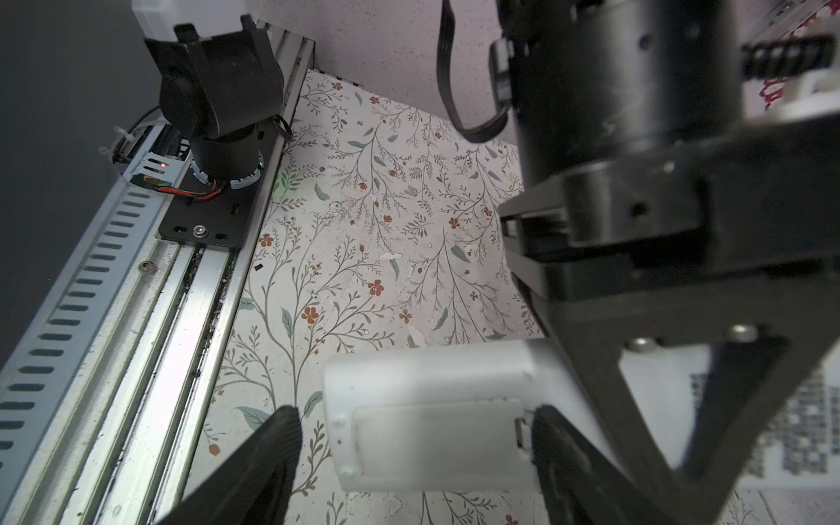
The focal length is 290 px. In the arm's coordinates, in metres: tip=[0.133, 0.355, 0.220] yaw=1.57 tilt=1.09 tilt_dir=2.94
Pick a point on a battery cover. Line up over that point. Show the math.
Battery cover: pixel (432, 436)
Going straight down, the gripper lands at: (407, 424)
Gap right in the picture ≈ 0.009 m
Gap up in the picture ≈ -0.003 m
Picture right, in the arm's axes = (cos(yaw), sin(yaw)) = (cos(1.57), sin(1.57)) = (0.001, 1.000)
Picture up, in the arm's axes = (-sin(yaw), cos(yaw)) = (-1.000, 0.001)
Move = gap right × picture right + gap up × picture up = 0.009 × (0.001, 1.000) + (-0.003) × (-1.000, 0.001) = (0.003, 0.009) m
New position = tip + move = (0.133, 0.355) + (0.003, 0.009) = (0.136, 0.364) m
Distance to move = √(0.003² + 0.009²) = 0.009 m
Already lined up (within 0.02 m)? 0.009 < 0.02, so yes
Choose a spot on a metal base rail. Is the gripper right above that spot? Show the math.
Metal base rail: pixel (150, 318)
Going straight down, the gripper lands at: (407, 424)
Gap right in the picture ≈ -0.165 m
Gap up in the picture ≈ 0.088 m
Picture right, in the arm's axes = (cos(yaw), sin(yaw)) = (cos(1.57), sin(1.57)) = (0.001, 1.000)
Picture up, in the arm's axes = (-sin(yaw), cos(yaw)) = (-1.000, 0.001)
Move = gap right × picture right + gap up × picture up = -0.165 × (0.001, 1.000) + 0.088 × (-1.000, 0.001) = (-0.088, -0.165) m
New position = tip + move = (0.133, 0.355) + (-0.088, -0.165) = (0.045, 0.190) m
Distance to move = √((-0.088)² + (-0.165)²) = 0.187 m
Lined up (within 0.02 m)? 0.187 ≥ 0.02, so no
